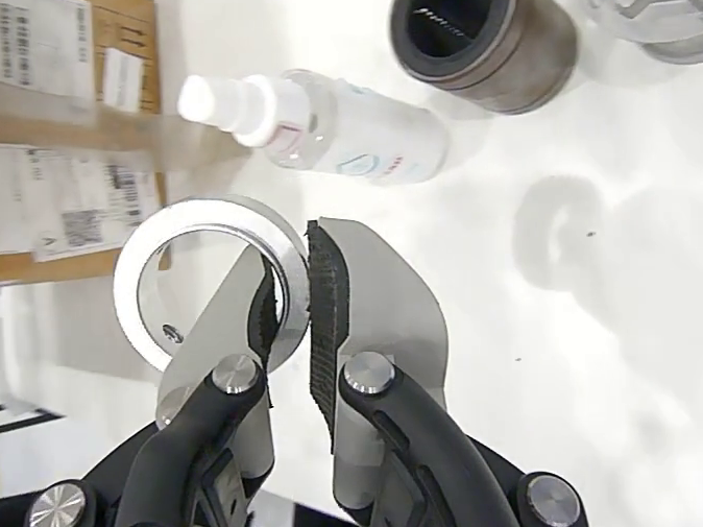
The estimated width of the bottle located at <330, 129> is 0.037 metres.
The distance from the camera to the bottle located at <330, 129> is 0.189 metres.
